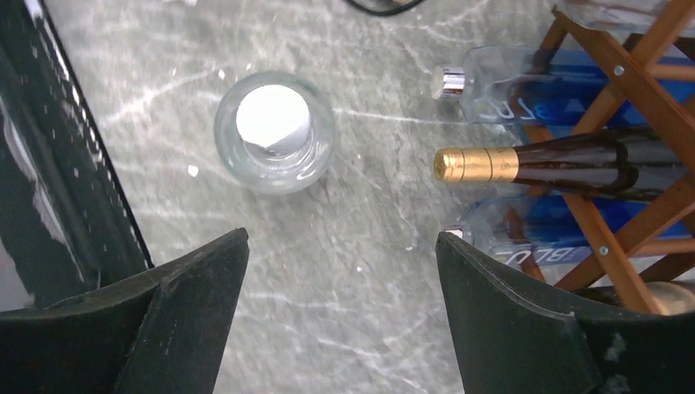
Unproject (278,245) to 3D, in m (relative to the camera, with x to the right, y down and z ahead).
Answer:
(-0.087, 0.058, 0.407)

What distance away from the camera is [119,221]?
36.9 centimetres

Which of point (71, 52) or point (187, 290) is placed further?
point (71, 52)

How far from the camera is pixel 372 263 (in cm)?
43.2

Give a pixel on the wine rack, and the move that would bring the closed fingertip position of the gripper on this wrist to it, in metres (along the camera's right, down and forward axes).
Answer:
(616, 70), offset (0.225, -0.123, 0.144)

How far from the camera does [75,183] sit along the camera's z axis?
1.170 feet

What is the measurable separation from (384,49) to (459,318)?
0.355 meters

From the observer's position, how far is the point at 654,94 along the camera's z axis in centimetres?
26.3

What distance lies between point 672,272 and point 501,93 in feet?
0.818

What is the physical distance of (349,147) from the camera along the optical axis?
0.411 m

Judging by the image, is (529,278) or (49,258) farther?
(49,258)

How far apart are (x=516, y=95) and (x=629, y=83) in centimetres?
8.8

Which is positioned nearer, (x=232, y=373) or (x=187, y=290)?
(x=187, y=290)

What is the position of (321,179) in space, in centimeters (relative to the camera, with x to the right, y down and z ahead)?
(-3.7, -1.8, 40.8)

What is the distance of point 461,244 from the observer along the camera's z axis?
0.125 m

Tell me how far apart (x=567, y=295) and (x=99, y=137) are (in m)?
0.424

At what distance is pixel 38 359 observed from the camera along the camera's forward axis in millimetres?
54

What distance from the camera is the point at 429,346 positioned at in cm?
46.1
